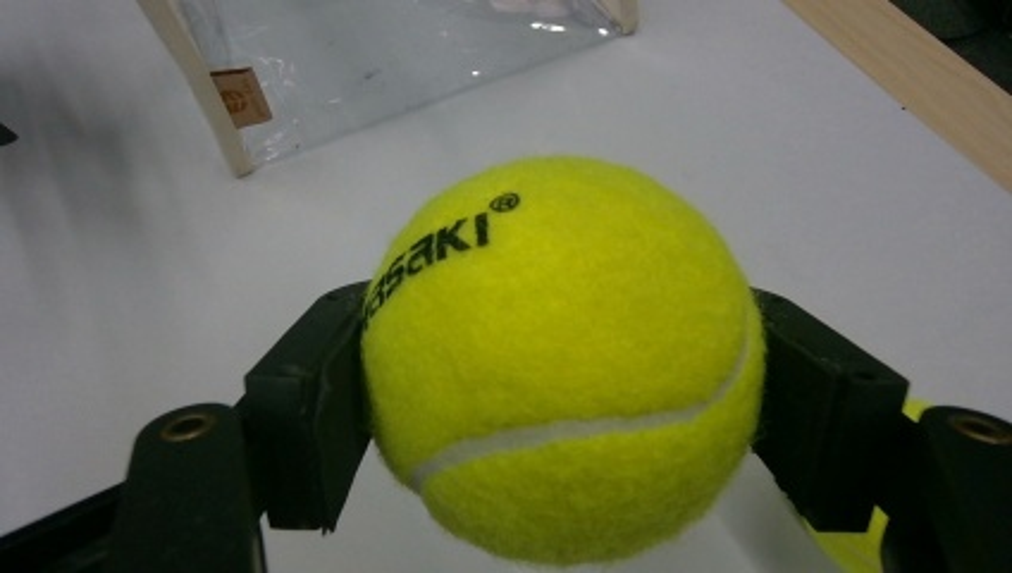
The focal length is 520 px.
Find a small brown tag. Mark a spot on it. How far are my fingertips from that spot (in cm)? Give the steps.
Where the fingertips would meet: at (546, 316), depth ≈ 11.2 cm
Small brown tag: at (244, 101), depth ≈ 23.7 cm
Ahead = object depth − fingertip depth = 23.7 − 11.2 = 12.5 cm
Right of the fingertips ≈ -12.9 cm
Down from the fingertips ≈ -9.1 cm
Total distance = √(ahead² + right² + down²) = √(12.5² + (-12.9)² + (-9.1)²) = 20.1 cm
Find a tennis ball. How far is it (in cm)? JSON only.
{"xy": [564, 330], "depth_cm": 6.3}
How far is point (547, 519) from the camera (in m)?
0.064
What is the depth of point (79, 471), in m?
0.208
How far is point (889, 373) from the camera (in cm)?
6.9
